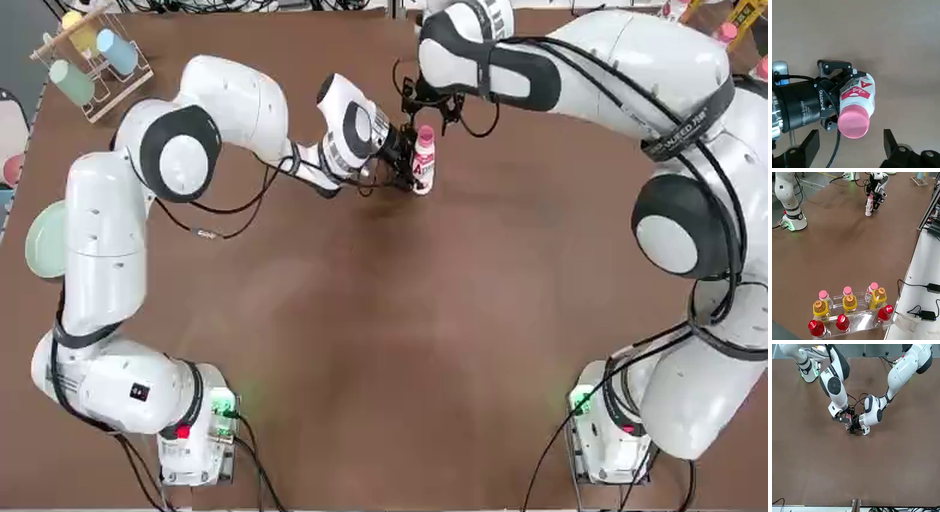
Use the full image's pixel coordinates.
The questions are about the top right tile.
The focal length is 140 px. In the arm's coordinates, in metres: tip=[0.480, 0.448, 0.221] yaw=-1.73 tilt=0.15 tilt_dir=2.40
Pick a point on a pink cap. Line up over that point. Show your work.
Pink cap: pixel (853, 122)
Going straight down, the gripper lands at: (853, 126)
Gap right in the picture ≈ 0.000 m
Gap up in the picture ≈ 0.005 m
Picture right, in the arm's axes = (cos(yaw), sin(yaw)) = (cos(-1.73), sin(-1.73)) = (-0.159, -0.987)
Picture up, in the arm's axes = (-sin(yaw), cos(yaw)) = (0.987, -0.159)
Move = gap right × picture right + gap up × picture up = 0.000 × (-0.159, -0.987) + 0.005 × (0.987, -0.159) = (0.005, -0.001) m
Goal = tip + move = (0.480, 0.448) + (0.005, -0.001) = (0.485, 0.447) m
Length of the move = √(0.005² + (-0.001)²) = 0.005 m
Lined up already (within 0.02 m)? 0.005 < 0.02, so yes
